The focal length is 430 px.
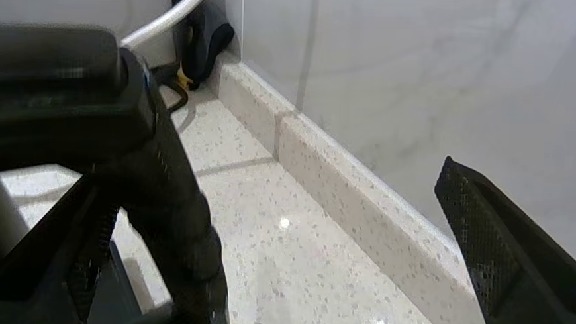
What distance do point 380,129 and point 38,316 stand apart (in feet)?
0.729

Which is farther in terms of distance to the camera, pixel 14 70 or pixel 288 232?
pixel 288 232

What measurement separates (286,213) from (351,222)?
0.151 feet

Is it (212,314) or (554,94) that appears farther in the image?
(554,94)

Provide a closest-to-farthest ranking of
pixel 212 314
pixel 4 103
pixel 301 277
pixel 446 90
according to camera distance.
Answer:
pixel 4 103
pixel 212 314
pixel 446 90
pixel 301 277

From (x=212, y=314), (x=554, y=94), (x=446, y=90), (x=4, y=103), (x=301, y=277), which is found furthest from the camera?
(x=301, y=277)

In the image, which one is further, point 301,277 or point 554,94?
point 301,277

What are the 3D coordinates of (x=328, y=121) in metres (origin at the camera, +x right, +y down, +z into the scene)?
(0.027, -0.027, 0.296)

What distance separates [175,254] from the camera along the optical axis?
0.114 m

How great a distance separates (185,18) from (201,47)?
0.027 meters

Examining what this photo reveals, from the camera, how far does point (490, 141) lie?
20.8cm

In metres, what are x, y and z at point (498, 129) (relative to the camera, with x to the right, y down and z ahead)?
(0.094, -0.014, 0.203)

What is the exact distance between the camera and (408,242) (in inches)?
9.76

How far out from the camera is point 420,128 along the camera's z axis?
0.238 meters

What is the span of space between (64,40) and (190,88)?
327mm

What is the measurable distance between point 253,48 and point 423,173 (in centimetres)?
17.2

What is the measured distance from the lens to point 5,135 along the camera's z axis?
71mm

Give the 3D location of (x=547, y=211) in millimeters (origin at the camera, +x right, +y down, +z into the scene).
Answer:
(112, 22, 195)

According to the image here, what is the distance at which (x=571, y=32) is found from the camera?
0.561 feet

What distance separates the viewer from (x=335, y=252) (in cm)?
28.0

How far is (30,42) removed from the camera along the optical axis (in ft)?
0.255

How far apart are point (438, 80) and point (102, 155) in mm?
184

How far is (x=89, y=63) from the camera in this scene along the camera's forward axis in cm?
7.5
